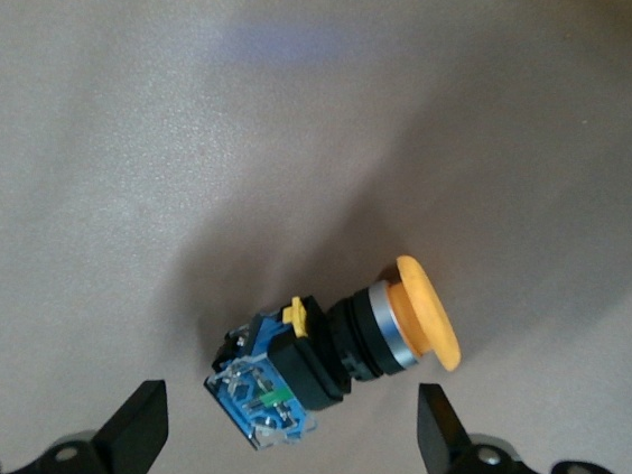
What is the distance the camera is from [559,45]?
128 millimetres

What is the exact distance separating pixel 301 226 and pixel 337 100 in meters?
0.044

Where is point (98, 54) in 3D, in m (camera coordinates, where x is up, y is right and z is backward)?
(0.056, -0.066, -0.132)

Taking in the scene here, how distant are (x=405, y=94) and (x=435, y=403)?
9.6 centimetres

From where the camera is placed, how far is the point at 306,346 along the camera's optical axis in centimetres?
13.5

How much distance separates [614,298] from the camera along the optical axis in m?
0.157

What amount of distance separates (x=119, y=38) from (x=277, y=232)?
7.7cm

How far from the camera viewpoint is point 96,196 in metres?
0.148

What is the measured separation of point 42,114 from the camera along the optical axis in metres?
0.139

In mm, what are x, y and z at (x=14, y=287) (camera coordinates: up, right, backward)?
(-19, -112, -162)

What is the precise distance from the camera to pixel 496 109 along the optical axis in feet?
0.445

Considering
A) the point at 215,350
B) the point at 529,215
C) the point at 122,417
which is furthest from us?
the point at 215,350

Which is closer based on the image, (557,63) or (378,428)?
(557,63)

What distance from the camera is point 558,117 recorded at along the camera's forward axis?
0.136 metres

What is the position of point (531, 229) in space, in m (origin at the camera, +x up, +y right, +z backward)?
(0.003, 0.075, -0.149)

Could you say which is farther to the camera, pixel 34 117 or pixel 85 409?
pixel 85 409

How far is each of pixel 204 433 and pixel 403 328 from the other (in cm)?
10.7

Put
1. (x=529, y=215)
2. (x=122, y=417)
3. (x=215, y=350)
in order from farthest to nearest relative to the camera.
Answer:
(x=215, y=350) → (x=529, y=215) → (x=122, y=417)

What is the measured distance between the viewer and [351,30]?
12.9cm

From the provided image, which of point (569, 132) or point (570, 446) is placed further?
point (570, 446)

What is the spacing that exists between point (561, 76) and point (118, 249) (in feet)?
0.518

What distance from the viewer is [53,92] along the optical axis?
0.447ft

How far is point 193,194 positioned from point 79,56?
0.174 ft
